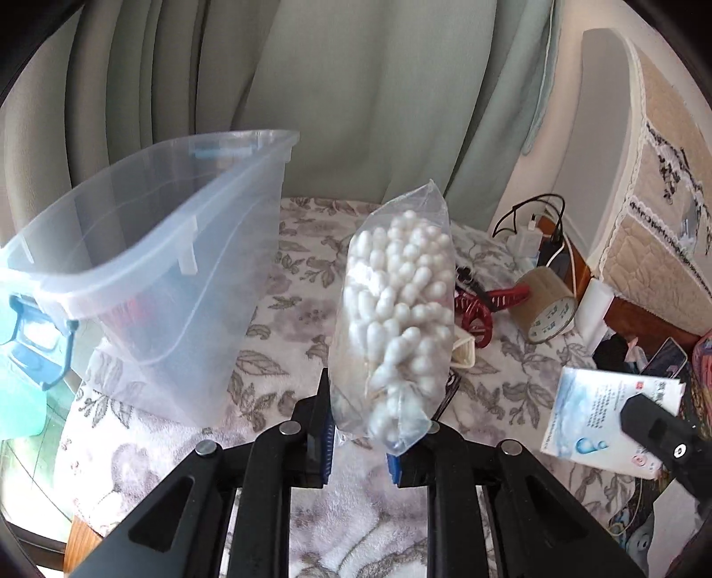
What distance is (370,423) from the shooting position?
0.215ft

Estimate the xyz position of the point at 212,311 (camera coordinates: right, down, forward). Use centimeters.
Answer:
(-9.2, 0.4, 16.1)

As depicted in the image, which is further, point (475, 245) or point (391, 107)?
point (475, 245)

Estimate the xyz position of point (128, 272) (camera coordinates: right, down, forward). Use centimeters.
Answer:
(-7.5, -1.1, 6.7)

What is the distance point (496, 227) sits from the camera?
505 millimetres

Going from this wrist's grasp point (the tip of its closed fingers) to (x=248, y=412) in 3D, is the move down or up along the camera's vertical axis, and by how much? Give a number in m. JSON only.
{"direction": "down", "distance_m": 0.050}

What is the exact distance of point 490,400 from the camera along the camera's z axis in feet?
0.74

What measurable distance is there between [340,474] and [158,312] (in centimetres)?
15.7

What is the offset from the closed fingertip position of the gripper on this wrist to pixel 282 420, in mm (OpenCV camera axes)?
(-55, 55, 63)

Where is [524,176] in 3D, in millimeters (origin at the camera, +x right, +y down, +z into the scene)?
(342, -260, 427)

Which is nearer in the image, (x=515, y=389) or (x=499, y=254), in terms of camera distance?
(x=515, y=389)

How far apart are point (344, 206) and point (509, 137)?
13.19 inches

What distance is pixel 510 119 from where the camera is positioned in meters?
0.33

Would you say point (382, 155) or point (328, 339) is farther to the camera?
point (382, 155)

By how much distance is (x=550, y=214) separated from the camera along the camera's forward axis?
15.97 inches

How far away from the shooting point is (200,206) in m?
0.10

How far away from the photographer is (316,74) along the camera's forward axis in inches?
11.90

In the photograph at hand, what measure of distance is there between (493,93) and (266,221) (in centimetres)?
40.6

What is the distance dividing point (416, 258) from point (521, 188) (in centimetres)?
53.8

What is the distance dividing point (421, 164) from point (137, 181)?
425 mm

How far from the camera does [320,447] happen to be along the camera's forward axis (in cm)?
6.8

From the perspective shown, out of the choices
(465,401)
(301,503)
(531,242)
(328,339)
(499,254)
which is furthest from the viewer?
(499,254)

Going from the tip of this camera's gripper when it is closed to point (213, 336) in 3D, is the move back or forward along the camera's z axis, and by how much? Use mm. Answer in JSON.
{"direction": "forward", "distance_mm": 39}

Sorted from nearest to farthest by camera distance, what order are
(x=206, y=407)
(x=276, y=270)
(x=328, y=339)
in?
(x=206, y=407), (x=328, y=339), (x=276, y=270)

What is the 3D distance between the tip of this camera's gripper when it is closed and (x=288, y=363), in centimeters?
11.9

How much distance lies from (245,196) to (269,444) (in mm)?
161

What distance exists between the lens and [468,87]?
0.29 m
